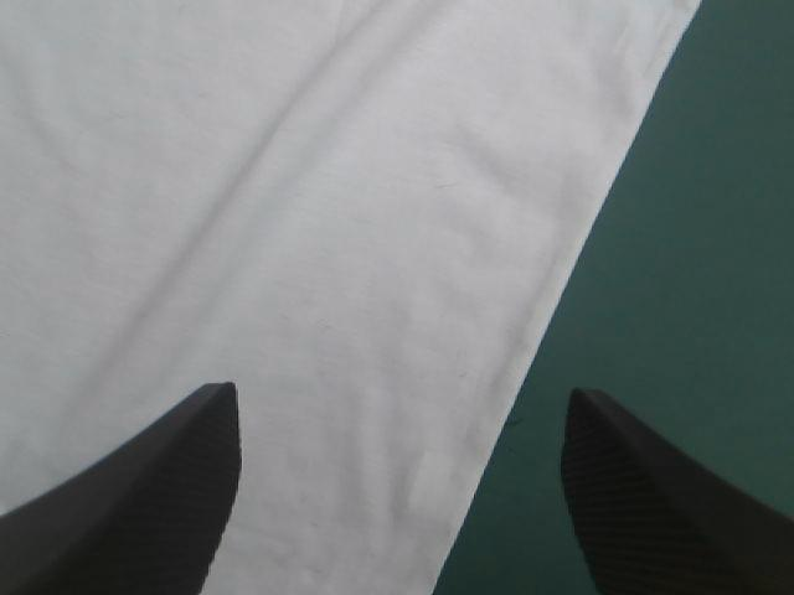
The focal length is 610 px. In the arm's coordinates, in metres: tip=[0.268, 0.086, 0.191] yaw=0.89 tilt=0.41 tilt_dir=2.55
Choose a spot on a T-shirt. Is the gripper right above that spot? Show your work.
T-shirt: at (249, 186)
Where the gripper would land: (408, 369)
Error right in the picture ≈ -0.061 m
Error up in the picture ≈ 0.067 m
Picture right, in the arm's axes = (cos(yaw), sin(yaw)) = (cos(0.89), sin(0.89)) = (0.629, 0.777)
Picture up, in the arm's axes = (-sin(yaw), cos(yaw)) = (-0.777, 0.629)
Move = error right · picture right + error up · picture up = -0.061 · (0.629, 0.777) + 0.067 · (-0.777, 0.629) = (-0.090, -0.005) m
Goal = tip + move = (0.268, 0.086) + (-0.090, -0.005) = (0.178, 0.081) m
Distance to move = √((-0.090)² + (-0.005)²) = 0.090 m
Lined up (within 0.02 m)? 0.090 ≥ 0.02, so no
